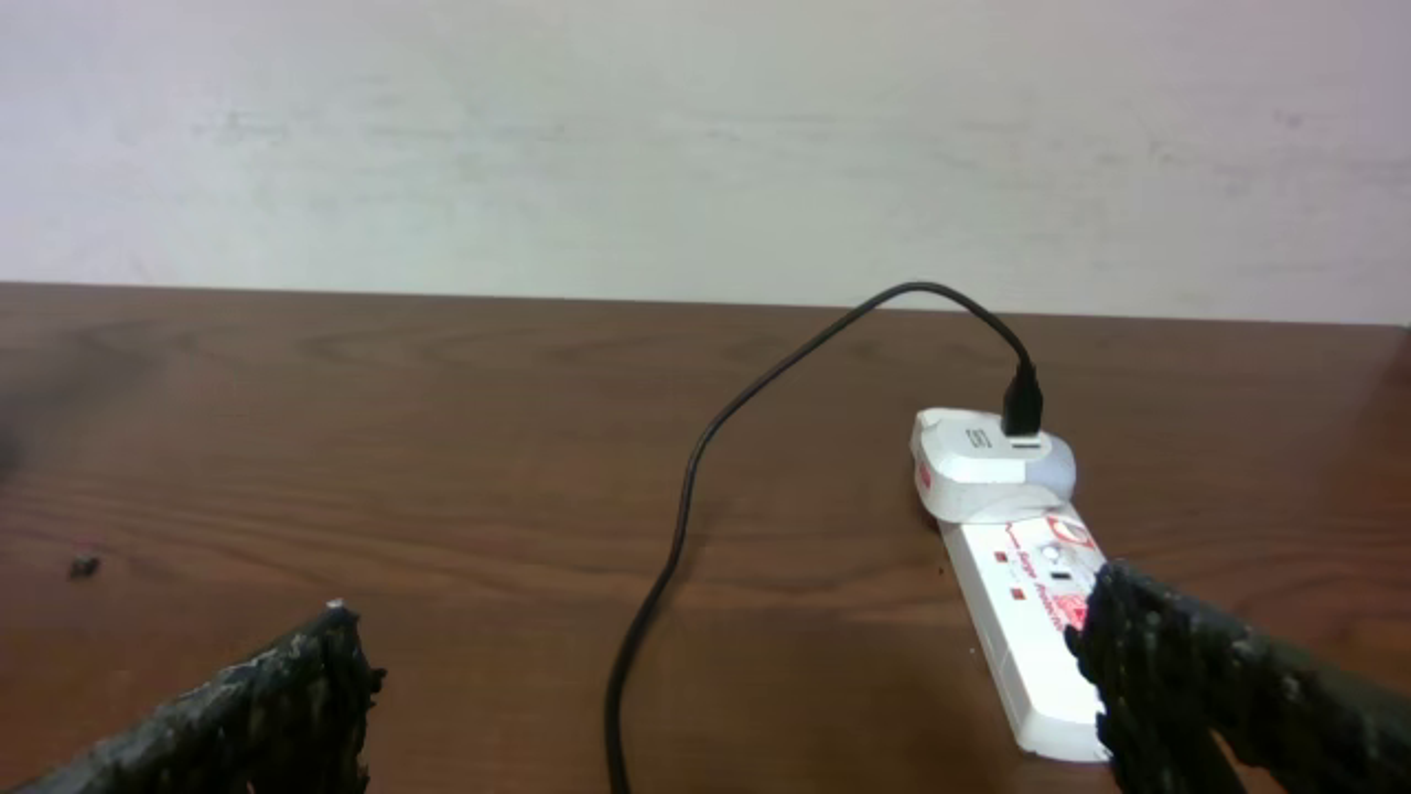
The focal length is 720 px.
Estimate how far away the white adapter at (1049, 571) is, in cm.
32.5
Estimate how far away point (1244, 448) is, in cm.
42.9
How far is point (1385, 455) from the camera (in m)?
0.42
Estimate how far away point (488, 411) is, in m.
0.47
